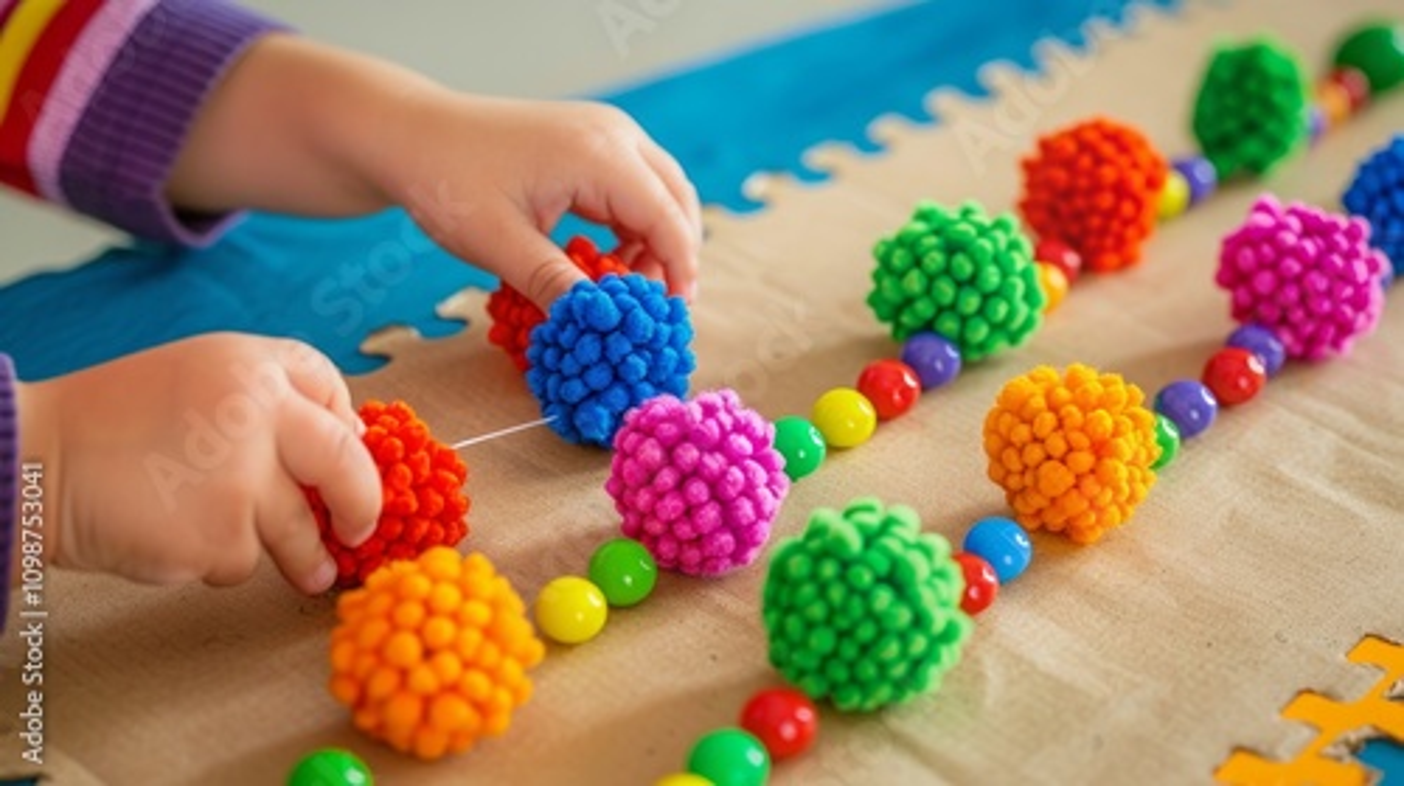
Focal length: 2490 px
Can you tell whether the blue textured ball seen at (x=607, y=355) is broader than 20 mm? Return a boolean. True
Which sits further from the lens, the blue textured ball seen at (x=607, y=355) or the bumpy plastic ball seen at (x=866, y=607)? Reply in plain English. The farther one is the blue textured ball.
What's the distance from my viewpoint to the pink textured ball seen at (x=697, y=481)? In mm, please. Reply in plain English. It's roughly 493 mm from the lens.
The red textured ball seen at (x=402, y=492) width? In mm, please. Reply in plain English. My estimate is 34 mm.
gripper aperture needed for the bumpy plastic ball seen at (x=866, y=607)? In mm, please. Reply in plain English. I'd estimate 38 mm.
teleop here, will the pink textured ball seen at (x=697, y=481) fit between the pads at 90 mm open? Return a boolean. True
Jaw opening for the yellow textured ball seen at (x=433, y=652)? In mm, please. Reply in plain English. Probably around 37 mm.
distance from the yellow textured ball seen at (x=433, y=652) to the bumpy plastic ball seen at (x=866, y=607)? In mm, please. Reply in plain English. It comes to 79 mm.
